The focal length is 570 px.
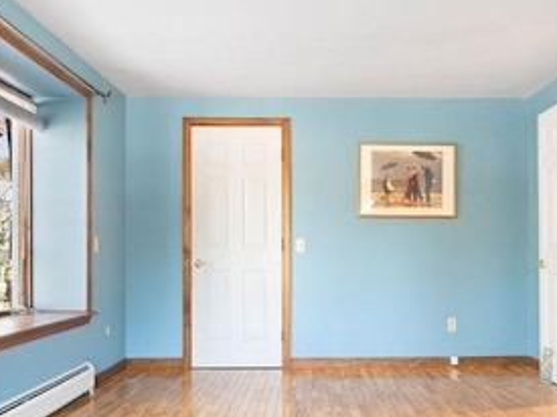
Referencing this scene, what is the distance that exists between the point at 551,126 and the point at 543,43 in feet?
2.54

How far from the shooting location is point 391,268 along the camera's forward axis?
4.78 metres

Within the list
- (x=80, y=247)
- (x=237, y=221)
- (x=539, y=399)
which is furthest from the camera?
(x=237, y=221)

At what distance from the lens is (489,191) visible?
4820 mm

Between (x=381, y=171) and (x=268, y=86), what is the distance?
3.83 ft

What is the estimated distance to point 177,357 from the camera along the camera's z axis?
485cm

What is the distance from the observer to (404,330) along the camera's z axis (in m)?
4.73

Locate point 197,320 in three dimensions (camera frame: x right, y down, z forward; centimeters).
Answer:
(-67, 98, 490)

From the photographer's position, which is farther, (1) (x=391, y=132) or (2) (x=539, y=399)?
(1) (x=391, y=132)

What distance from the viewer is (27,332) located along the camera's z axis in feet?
10.5

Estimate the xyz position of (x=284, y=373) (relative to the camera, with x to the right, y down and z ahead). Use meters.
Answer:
(0.07, 1.38, 4.61)

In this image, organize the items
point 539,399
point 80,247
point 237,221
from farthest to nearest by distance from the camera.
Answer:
point 237,221 → point 80,247 → point 539,399

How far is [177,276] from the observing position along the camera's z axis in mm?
4920

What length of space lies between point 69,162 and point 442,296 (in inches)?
122

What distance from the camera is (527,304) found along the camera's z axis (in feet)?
15.3

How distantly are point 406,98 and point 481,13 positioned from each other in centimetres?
171

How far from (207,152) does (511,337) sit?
3.05 m

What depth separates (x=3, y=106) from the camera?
3.68 metres

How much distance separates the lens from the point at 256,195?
195 inches

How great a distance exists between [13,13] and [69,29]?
0.39 m

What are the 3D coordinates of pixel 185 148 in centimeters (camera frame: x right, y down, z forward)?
(-76, -48, 499)

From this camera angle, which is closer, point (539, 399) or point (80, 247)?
point (539, 399)

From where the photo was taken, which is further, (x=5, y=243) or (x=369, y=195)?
(x=369, y=195)
